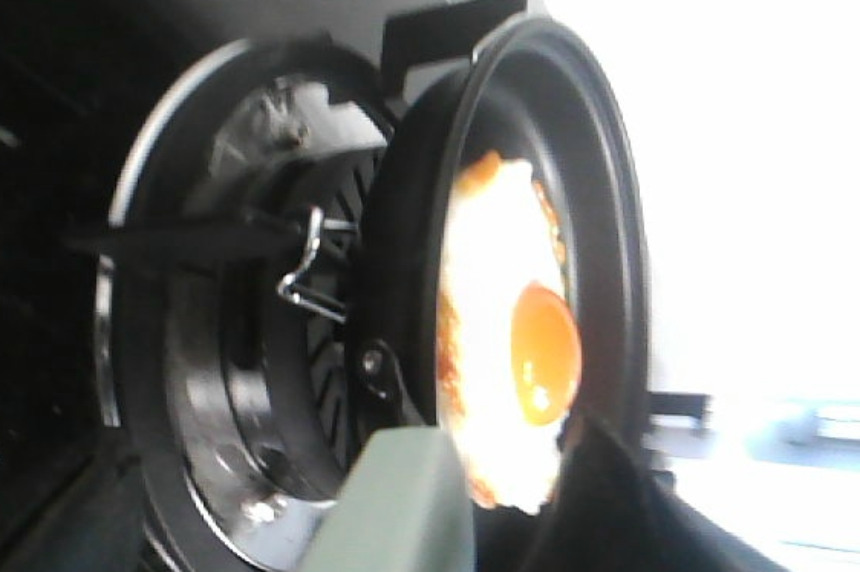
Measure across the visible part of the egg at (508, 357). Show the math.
Real size ~ 9.4 cm
Opposite edges: (508, 161), (508, 505)
Size in pixels = 505 - 161 = 344 px
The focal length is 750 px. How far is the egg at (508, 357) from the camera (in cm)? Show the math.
Depth = focal length * real size / size in pixels = 750 * 9.4 / 344 = 20.5 cm
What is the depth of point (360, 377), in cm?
14.3
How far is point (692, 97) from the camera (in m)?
0.506
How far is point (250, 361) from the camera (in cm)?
19.1
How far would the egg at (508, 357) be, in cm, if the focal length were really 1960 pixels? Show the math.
Depth = focal length * real size / size in pixels = 1960 * 9.4 / 344 = 53.6 cm
